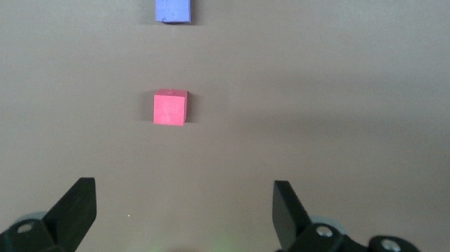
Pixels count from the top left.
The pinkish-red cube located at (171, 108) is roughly 0.065 meters across.
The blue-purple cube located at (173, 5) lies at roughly 0.556 meters from the camera.
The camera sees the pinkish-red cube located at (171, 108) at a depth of 0.589 meters.
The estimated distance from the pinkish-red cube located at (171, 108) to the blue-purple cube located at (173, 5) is 0.195 meters.
